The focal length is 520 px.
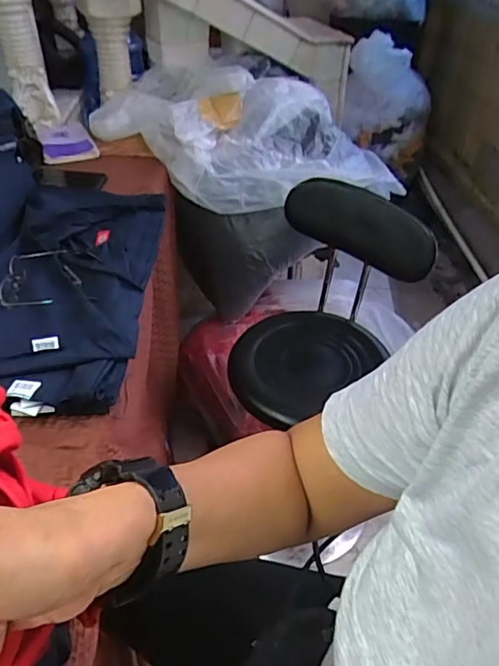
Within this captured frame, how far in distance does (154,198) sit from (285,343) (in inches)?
15.27

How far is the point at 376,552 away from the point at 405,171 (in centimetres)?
249.8

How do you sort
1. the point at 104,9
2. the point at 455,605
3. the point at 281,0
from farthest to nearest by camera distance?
the point at 281,0 → the point at 104,9 → the point at 455,605

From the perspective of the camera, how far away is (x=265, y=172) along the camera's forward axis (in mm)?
1230

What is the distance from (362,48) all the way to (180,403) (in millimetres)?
1667

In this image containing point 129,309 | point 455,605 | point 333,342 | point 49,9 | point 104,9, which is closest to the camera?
point 455,605

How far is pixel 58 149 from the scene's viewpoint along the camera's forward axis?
1209 millimetres

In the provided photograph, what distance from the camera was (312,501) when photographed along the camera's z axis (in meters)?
0.386

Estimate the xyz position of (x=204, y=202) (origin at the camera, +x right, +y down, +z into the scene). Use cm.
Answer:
(-10.6, -30.5, 122.5)

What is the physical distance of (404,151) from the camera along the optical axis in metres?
2.334

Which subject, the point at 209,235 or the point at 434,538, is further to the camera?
the point at 209,235

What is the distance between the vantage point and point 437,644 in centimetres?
27.6

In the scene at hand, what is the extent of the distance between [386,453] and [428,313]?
1786 millimetres

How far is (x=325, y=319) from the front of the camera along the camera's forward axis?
111.5 centimetres

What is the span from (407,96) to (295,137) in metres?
1.245

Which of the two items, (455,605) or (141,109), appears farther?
(141,109)

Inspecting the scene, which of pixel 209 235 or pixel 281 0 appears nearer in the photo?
pixel 209 235

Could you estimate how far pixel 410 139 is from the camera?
7.636ft

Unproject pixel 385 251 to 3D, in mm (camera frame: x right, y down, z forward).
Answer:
(277, -166, 1065)

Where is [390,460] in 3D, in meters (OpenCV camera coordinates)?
(0.085, 0.077, 0.316)

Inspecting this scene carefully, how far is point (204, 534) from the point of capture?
300 mm

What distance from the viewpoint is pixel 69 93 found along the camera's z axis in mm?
2275

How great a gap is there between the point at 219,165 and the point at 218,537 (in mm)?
1064
